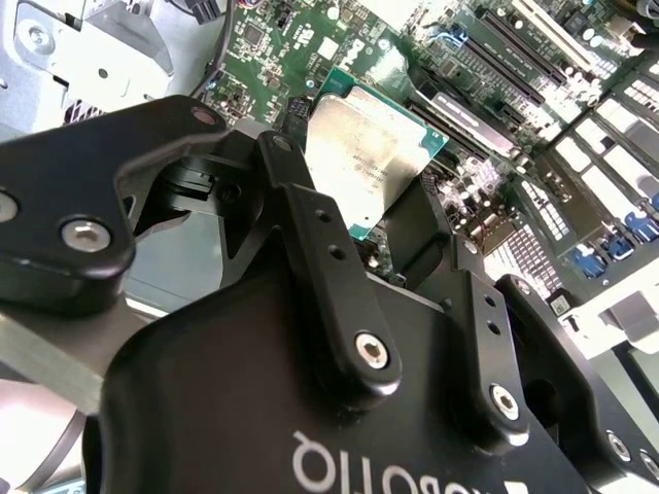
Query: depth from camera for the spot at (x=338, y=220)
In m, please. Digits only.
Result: 0.094
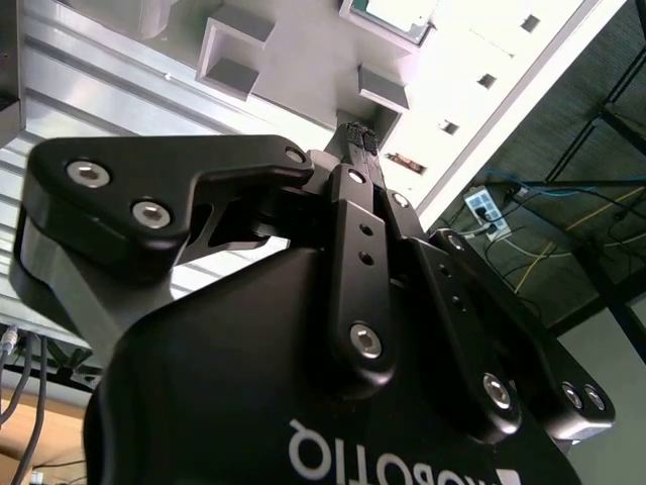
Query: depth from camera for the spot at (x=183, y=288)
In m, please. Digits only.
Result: 0.435
